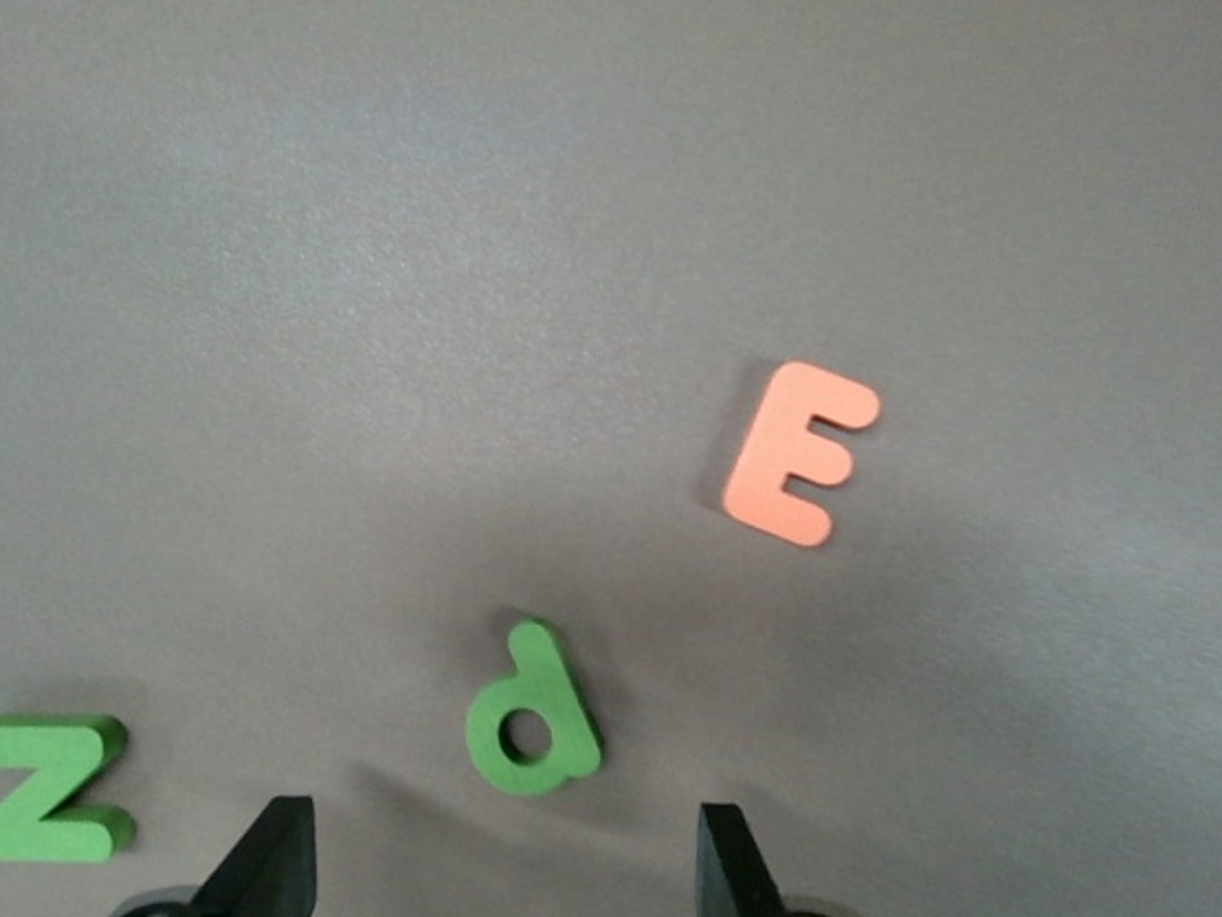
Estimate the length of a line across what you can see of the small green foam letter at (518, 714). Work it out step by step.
Actual span ≈ 2.3 cm
Endpoints: (467, 737), (574, 690)
Span in the image = √((574 − 467)² + (737 − 690)²) = 117 px
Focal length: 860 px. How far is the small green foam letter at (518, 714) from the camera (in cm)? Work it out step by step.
Distance = focal length × actual span ÷ span in the image = 860 × 2.3 ÷ 117 = 16.9 cm
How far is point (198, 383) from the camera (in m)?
0.174
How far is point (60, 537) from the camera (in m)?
0.180
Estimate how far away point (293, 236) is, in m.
0.169
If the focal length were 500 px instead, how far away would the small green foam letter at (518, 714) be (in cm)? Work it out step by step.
Distance = focal length × actual span ÷ span in the image = 500 × 2.3 ÷ 117 = 9.8 cm
